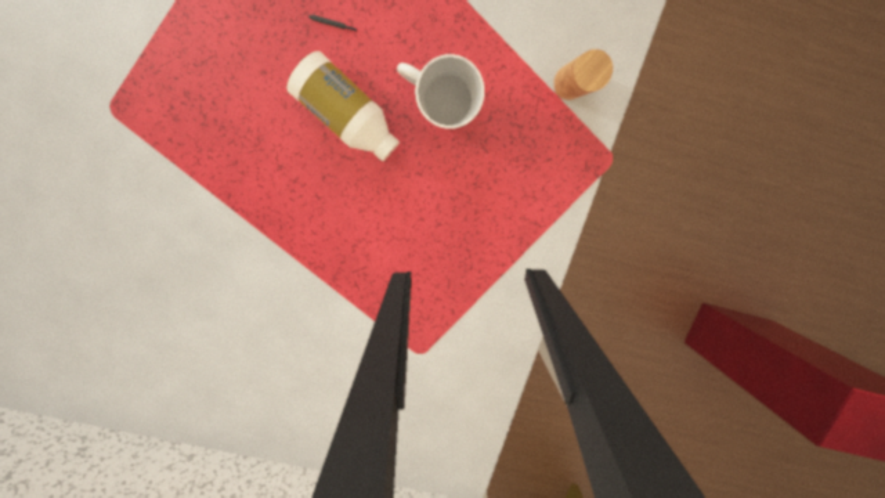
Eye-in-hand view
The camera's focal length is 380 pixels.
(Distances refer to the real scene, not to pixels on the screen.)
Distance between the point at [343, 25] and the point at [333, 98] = 9.8 cm
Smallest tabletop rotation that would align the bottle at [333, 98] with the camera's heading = 44 degrees
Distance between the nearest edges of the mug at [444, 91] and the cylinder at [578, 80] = 9.4 cm
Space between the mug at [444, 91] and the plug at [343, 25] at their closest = 7.4 cm
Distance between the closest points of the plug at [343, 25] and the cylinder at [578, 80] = 23.8 cm
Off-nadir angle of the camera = 15 degrees
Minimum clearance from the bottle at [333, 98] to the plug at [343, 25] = 3.8 cm
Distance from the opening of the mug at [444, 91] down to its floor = 6.9 cm
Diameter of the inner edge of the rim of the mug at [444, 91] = 6.6 cm
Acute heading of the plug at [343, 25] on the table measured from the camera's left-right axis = 14 degrees
